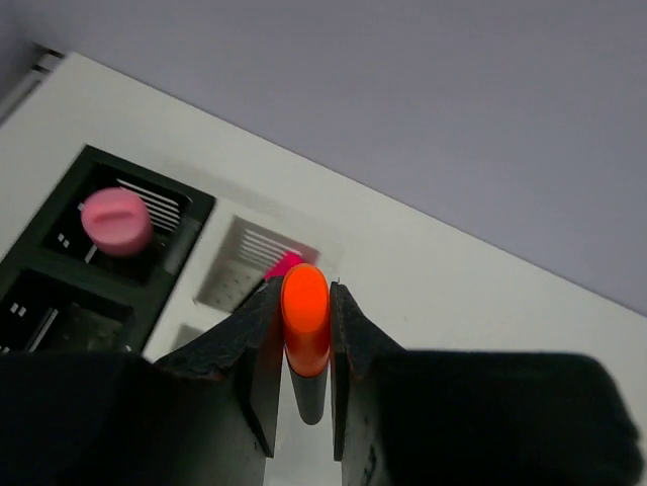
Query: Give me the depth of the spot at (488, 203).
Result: 464mm
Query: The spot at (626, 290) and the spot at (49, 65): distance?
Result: 787mm
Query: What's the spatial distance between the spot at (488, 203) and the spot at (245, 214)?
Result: 297mm
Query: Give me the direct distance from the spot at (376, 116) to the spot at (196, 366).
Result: 380mm
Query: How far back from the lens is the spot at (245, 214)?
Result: 316mm
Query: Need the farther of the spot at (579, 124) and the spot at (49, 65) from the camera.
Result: the spot at (49, 65)
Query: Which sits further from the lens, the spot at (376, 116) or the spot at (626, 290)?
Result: the spot at (626, 290)
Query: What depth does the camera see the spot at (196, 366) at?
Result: 70mm
